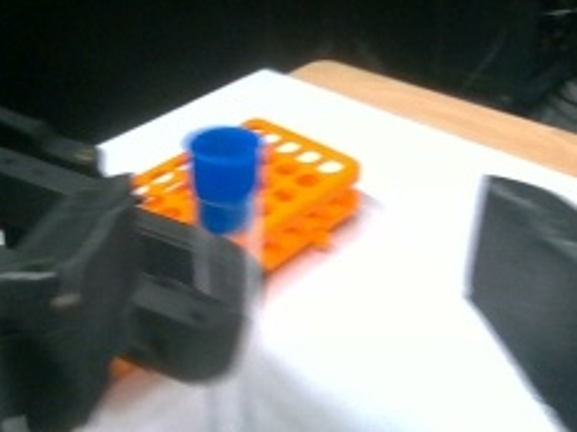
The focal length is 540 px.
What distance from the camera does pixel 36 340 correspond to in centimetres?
6.7

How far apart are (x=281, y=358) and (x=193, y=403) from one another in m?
0.056

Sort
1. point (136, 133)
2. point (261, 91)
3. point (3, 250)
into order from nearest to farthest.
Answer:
point (3, 250) → point (136, 133) → point (261, 91)

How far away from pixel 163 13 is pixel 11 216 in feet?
3.760

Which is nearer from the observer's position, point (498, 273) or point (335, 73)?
point (498, 273)

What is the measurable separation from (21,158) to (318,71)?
567 millimetres

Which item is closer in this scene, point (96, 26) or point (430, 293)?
point (430, 293)

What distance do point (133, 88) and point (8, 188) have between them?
43.91 inches

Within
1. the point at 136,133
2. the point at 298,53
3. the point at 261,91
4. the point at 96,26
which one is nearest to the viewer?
the point at 136,133

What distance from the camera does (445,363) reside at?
315 mm

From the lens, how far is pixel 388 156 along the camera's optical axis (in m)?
0.485

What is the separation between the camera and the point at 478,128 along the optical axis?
1.769 ft

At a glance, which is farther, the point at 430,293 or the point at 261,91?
the point at 261,91

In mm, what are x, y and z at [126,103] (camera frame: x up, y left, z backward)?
(256, 369, -1199)

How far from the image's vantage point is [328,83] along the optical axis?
0.652m

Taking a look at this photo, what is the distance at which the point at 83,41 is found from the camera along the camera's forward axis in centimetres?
105.9

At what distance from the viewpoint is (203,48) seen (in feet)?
4.350

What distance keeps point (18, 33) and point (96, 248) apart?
1.055 m

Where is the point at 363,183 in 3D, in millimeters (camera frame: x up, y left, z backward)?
(28, -62, -458)

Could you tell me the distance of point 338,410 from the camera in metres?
0.297

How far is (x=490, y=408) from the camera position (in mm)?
292

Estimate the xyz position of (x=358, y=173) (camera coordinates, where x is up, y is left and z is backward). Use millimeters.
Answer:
(31, -49, -393)

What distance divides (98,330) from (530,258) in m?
0.067
